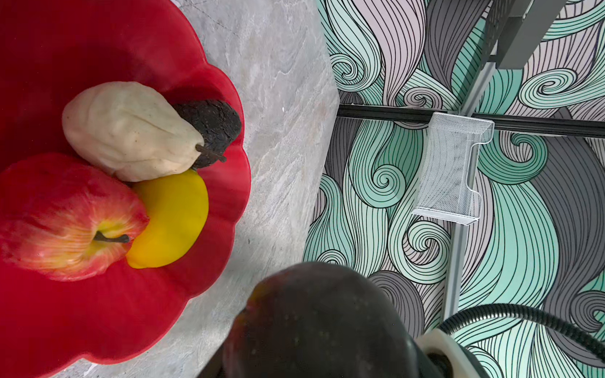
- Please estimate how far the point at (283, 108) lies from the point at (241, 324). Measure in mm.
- 441 millimetres.
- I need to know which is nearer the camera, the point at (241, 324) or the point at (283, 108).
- The point at (241, 324).
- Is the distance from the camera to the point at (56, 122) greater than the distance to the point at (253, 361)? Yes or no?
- Yes.
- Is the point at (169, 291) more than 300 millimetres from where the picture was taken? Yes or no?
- No.
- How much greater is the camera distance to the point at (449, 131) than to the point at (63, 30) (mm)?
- 516 millimetres.
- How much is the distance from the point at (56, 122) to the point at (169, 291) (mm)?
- 158 millimetres.
